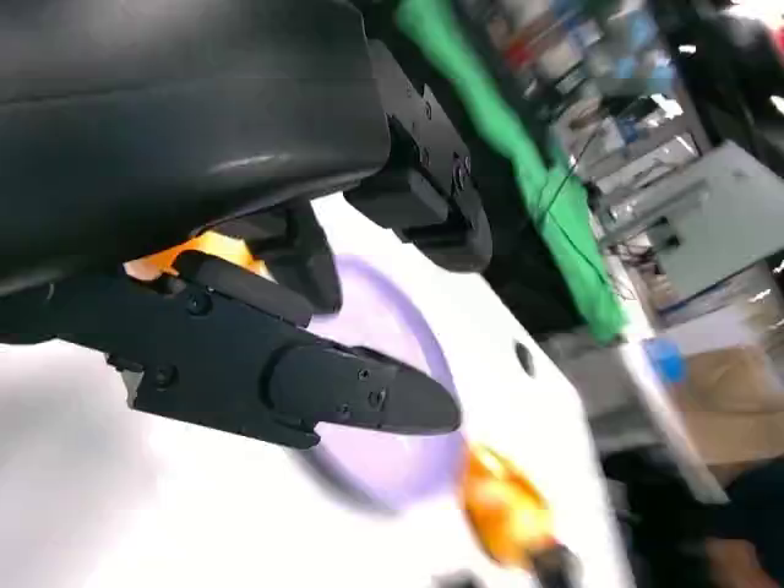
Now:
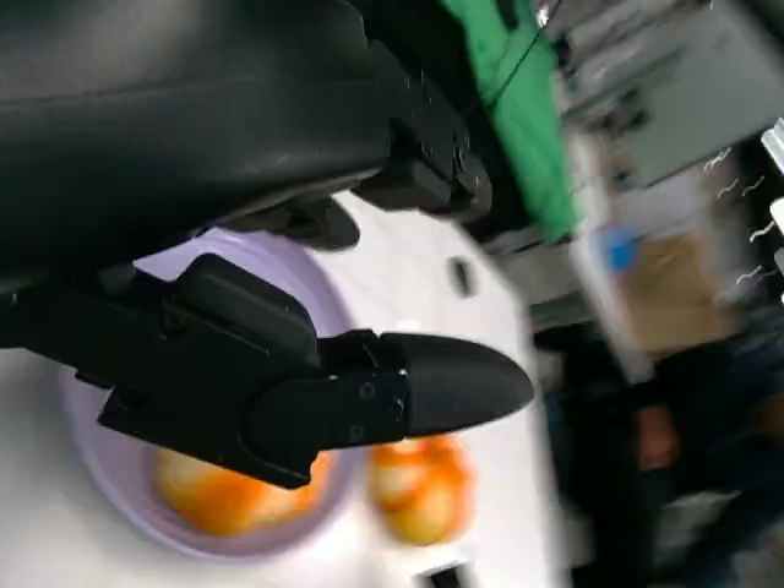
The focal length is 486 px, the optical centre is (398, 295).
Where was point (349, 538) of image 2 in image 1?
[446, 543]
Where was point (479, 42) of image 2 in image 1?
[526, 171]
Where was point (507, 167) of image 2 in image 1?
[555, 275]
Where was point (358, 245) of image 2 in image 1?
[439, 313]
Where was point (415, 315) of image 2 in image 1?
[487, 378]
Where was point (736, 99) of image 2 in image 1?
[760, 222]
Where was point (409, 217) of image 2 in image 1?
[477, 302]
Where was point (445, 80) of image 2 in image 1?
[498, 202]
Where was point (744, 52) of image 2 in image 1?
[758, 184]
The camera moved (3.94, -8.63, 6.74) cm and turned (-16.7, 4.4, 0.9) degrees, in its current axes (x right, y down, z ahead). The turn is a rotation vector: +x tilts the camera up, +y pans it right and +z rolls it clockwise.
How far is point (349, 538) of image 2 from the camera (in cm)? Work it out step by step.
In image 1: (446, 543)
Lens distortion: small
With the camera's turn undone = (446, 543) rotated by (16.7, -4.4, -0.9) degrees = (408, 382)
Parallax in y = 382 - 538 = -156 px
Pixels from centre = 382 - 295 = 87 px
Depth = (focal length * move down - pixels from centre * move ahead) / parallax = (486 * (-8.63) - 87 * 6.74) / (-156) = (-4194.18 - 586.38) / (-156) = -4780.56 / (-156) = 30.6 cm
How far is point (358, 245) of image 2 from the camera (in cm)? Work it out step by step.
In image 1: (439, 313)
Lens distortion: small
With the camera's turn undone = (439, 313) rotated by (16.7, -4.4, -0.9) degrees = (401, 168)
Parallax in y = 168 - 245 = -77 px
Pixels from centre = 168 - 295 = -127 px
Depth = (focal length * move down - pixels from centre * move ahead) / parallax = (486 * (-8.63) - (-127) * 6.74) / (-77) = (-4194.18 - (-855.98)) / (-77) = -3338.2 / (-77) = 43.4 cm
